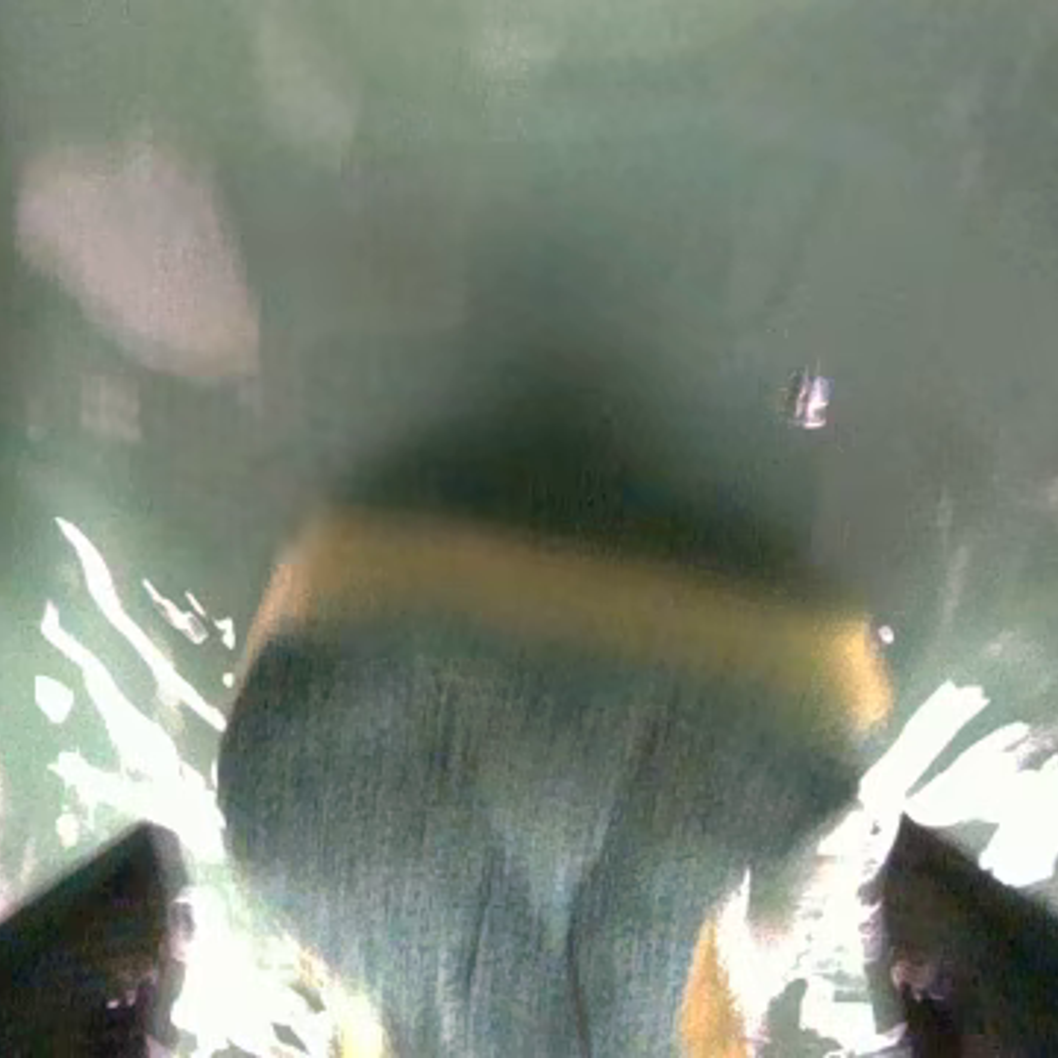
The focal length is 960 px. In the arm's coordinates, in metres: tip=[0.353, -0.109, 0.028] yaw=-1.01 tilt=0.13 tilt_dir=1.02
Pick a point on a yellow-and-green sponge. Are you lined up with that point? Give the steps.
Yellow-and-green sponge: at (530, 736)
Going straight down, the gripper lands at: (531, 838)
Error right in the picture ≈ 0.000 m
Error up in the picture ≈ 0.011 m
Picture right, in the arm's axes = (cos(yaw), sin(yaw)) = (cos(-1.01), sin(-1.01)) = (0.532, -0.847)
Picture up, in the arm's axes = (-sin(yaw), cos(yaw)) = (0.847, 0.532)
Move = error right · picture right + error up · picture up = 0.000 · (0.532, -0.847) + 0.011 · (0.847, 0.532) = (0.009, 0.006) m
Target = tip + move = (0.353, -0.109) + (0.009, 0.006) = (0.362, -0.103) m
Length of the move = √(0.009² + 0.006²) = 0.011 m
Lined up (within 0.02 m)? 0.011 < 0.02, so yes
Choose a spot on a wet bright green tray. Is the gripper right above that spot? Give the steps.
Wet bright green tray: at (559, 233)
Going straight down, the gripper lands at: (531, 838)
Error right in the picture ≈ 0.002 m
Error up in the picture ≈ 0.059 m
Picture right, in the arm's axes = (cos(yaw), sin(yaw)) = (cos(-1.01), sin(-1.01)) = (0.532, -0.847)
Picture up, in the arm's axes = (-sin(yaw), cos(yaw)) = (0.847, 0.532)
Move = error right · picture right + error up · picture up = 0.002 · (0.532, -0.847) + 0.059 · (0.847, 0.532) = (0.051, 0.030) m
Target = tip + move = (0.353, -0.109) + (0.051, 0.030) = (0.404, -0.079) m
Length of the move = √(0.051² + 0.030²) = 0.059 m
Lined up (within 0.02 m)? 0.059 ≥ 0.02, so no
